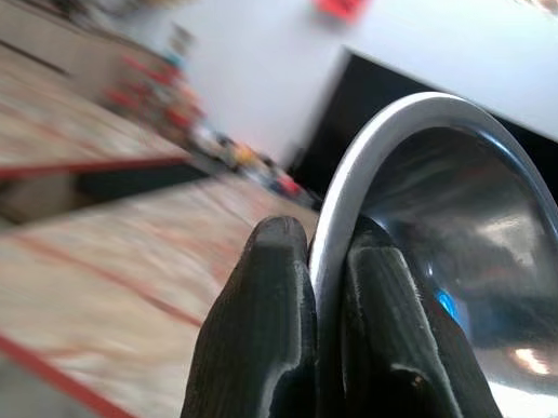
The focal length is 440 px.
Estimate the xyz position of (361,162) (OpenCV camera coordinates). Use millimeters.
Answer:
(17, -9, 89)

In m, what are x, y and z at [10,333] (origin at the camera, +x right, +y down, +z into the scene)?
(-0.219, 0.101, 0.356)

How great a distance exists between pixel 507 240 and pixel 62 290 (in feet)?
1.349

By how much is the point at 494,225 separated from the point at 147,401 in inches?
11.96

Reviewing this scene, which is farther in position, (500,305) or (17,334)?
(17,334)

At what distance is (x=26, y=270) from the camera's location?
438 millimetres

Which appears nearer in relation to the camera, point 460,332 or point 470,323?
point 460,332

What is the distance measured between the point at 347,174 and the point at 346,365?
3.5 cm

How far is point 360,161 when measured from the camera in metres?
0.088

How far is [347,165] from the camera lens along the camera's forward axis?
8.7 cm

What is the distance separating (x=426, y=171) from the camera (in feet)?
0.457

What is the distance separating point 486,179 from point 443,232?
0.023 m

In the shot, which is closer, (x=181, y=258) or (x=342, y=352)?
(x=342, y=352)

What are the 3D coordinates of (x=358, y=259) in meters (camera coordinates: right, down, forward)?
(0.013, 0.009, 0.074)

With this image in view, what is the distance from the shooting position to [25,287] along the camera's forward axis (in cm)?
41.4

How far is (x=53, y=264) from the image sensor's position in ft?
1.529

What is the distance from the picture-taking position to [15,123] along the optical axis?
870mm

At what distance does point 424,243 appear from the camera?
15.7cm

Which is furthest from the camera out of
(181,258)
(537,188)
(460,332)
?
(181,258)

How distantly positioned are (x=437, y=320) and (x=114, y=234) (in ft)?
1.878

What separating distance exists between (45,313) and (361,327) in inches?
15.92

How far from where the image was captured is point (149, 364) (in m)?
0.389

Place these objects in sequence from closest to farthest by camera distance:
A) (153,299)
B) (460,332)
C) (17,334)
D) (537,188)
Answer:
(460,332) → (537,188) → (17,334) → (153,299)
